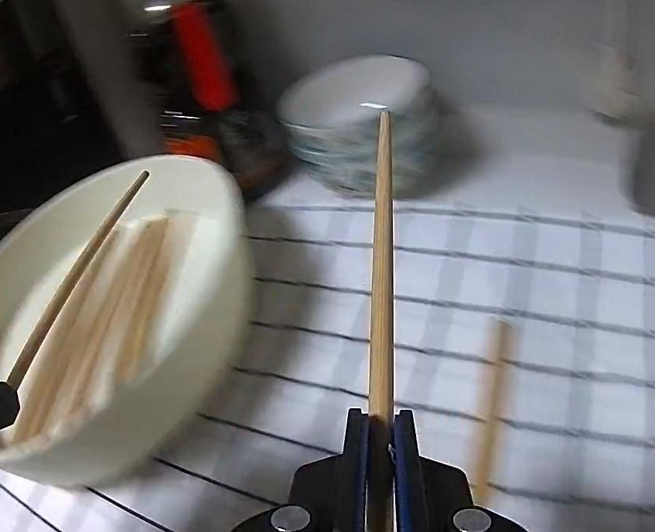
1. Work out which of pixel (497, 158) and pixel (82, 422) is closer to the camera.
pixel (82, 422)
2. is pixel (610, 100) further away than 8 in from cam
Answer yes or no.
Yes
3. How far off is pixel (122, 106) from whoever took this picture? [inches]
18.1
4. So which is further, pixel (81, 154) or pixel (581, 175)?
pixel (81, 154)
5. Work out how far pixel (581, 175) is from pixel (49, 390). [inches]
18.6
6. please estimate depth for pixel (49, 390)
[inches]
12.1
